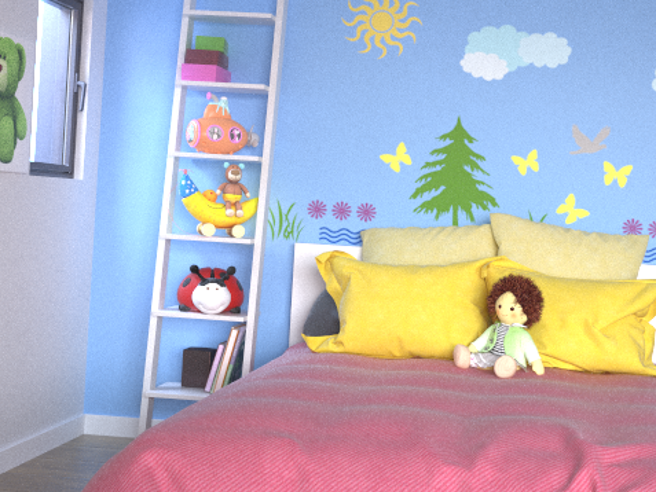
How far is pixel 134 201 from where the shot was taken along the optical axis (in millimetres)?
4879

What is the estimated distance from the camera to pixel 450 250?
14.3 feet

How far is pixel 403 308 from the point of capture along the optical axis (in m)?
4.01

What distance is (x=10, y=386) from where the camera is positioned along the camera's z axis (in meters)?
4.24

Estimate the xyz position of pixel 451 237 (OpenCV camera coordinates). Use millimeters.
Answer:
(450, -32, 4403)

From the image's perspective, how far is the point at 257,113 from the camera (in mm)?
4788

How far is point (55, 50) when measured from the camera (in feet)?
15.0

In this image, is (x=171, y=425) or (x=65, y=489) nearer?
(x=171, y=425)

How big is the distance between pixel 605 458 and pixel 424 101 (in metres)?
2.31

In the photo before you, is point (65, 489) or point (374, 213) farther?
point (374, 213)

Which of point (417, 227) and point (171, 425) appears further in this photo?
point (417, 227)

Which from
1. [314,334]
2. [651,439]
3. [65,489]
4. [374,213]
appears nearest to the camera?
[651,439]

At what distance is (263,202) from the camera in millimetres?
4565

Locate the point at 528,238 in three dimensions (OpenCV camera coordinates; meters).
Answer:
(0.72, -0.03, 4.31)

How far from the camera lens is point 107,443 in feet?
15.6

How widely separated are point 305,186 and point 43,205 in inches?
39.0

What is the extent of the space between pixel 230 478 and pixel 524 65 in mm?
2489

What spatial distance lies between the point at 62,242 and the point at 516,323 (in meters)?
1.77

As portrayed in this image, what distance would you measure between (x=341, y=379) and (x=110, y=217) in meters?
1.71

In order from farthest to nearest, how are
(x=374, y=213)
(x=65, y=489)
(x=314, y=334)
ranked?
1. (x=374, y=213)
2. (x=314, y=334)
3. (x=65, y=489)

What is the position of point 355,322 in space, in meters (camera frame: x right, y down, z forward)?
(0.09, 0.25, 4.04)

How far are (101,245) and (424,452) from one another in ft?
8.34

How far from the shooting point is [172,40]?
4.84m
